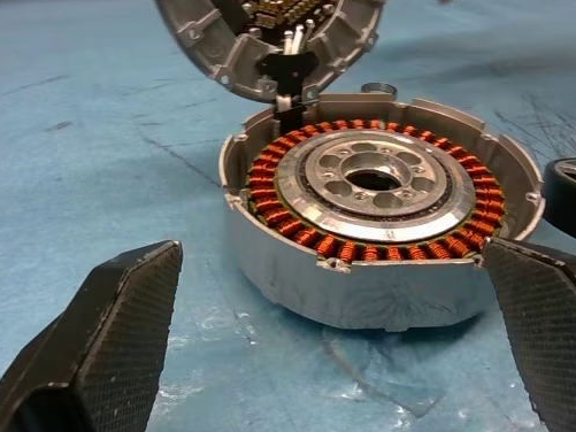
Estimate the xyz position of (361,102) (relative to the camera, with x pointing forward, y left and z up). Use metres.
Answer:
(0.172, -0.028, 0.043)

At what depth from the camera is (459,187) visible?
139 millimetres

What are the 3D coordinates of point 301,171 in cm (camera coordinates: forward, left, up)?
(14.2, -0.4, 1.4)

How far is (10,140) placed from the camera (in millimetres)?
209

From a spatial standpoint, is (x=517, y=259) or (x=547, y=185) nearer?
(x=517, y=259)

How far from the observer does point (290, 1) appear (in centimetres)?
16.0

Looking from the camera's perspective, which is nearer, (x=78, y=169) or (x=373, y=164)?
(x=373, y=164)

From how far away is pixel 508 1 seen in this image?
0.450 m

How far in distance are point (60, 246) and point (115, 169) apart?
49 millimetres

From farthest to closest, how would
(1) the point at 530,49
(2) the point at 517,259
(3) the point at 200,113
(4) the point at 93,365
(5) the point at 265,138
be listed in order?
1. (1) the point at 530,49
2. (3) the point at 200,113
3. (5) the point at 265,138
4. (2) the point at 517,259
5. (4) the point at 93,365

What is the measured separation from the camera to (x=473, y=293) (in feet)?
0.384

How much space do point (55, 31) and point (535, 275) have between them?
0.371 meters

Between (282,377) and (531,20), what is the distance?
1.372 ft

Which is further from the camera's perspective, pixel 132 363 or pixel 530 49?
pixel 530 49

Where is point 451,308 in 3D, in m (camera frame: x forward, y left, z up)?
(0.118, -0.043, -0.025)

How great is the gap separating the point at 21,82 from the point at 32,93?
0.021 metres

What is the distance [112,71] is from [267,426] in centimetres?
24.5

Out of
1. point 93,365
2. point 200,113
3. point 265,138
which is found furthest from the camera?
point 200,113

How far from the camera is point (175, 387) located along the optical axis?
113 millimetres

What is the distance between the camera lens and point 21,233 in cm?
15.7

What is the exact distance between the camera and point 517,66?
30.4cm

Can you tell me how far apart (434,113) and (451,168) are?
3.0cm

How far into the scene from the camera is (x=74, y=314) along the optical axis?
6.9 centimetres
